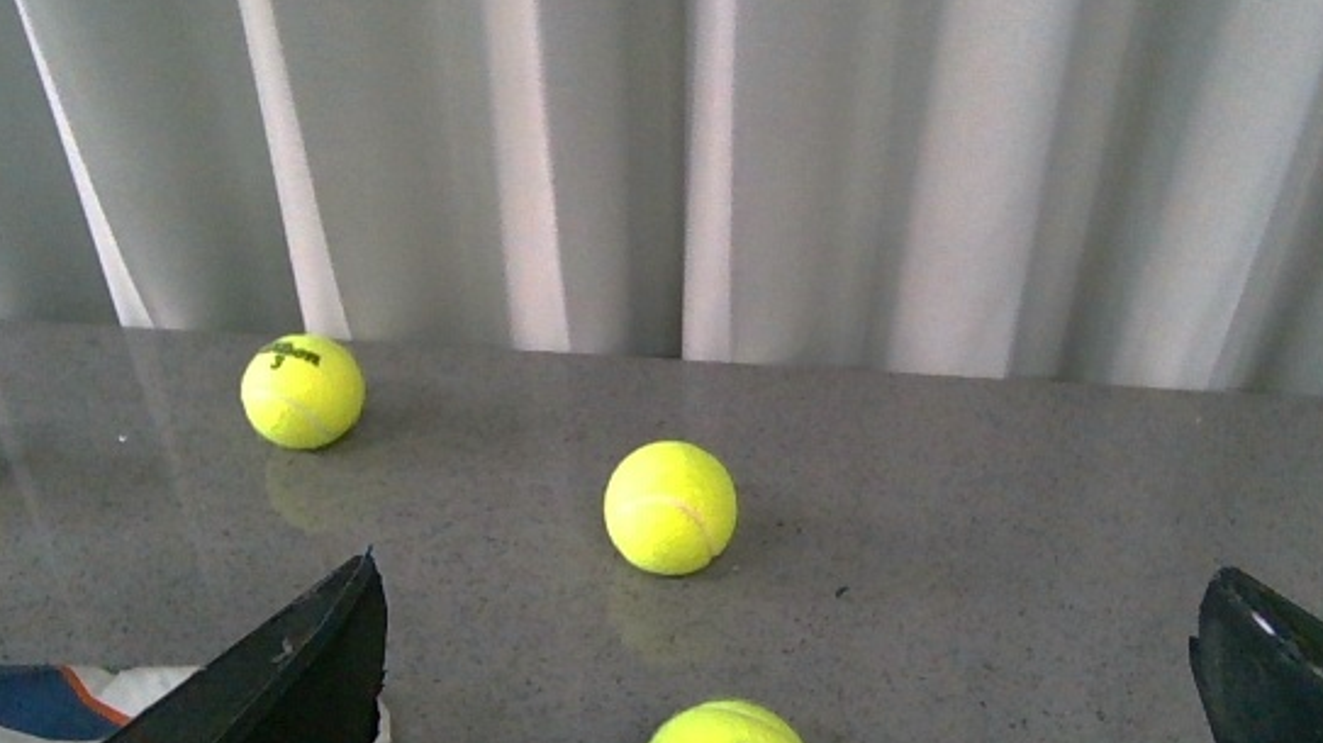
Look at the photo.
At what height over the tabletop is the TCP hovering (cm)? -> Roughly 27.7 centimeters
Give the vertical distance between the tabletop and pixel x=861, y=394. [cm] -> Roughly 0.0 centimeters
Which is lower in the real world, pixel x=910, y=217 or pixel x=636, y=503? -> Pixel x=636, y=503
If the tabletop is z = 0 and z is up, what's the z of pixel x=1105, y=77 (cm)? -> Roughly 20.9 centimeters
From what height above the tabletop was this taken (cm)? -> Roughly 34.7 centimeters
